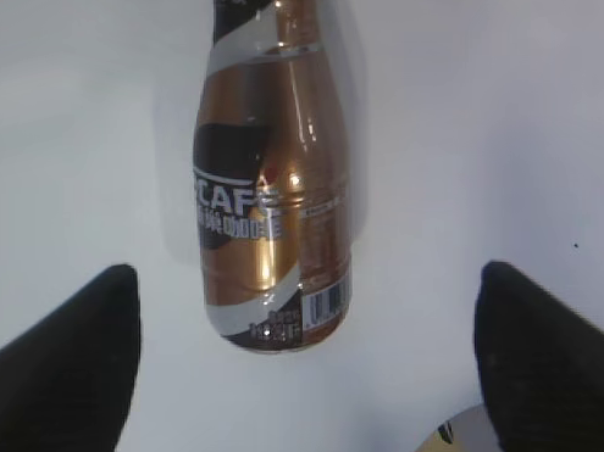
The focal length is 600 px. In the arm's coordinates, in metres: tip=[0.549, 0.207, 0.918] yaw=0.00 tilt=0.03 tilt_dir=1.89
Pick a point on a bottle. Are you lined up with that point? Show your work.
Bottle: pixel (270, 143)
Where the gripper would land: (308, 163)
Gap right in the picture ≈ -0.012 m
Gap up in the picture ≈ 0.007 m
Picture right, in the arm's axes = (cos(yaw), sin(yaw)) = (cos(0.00), sin(0.00)) = (1.000, 0.000)
Picture up, in the arm's axes = (-sin(yaw), cos(yaw)) = (0.000, 1.000)
Move = gap right × picture right + gap up × picture up = -0.012 × (1.000, 0.000) + 0.007 × (0.000, 1.000) = (-0.012, 0.007) m
Target = tip + move = (0.549, 0.207) + (-0.012, 0.007) = (0.537, 0.214) m
Length of the move = √((-0.012)² + 0.007²) = 0.014 m
Lined up (within 0.02 m)? 0.014 < 0.02, so yes
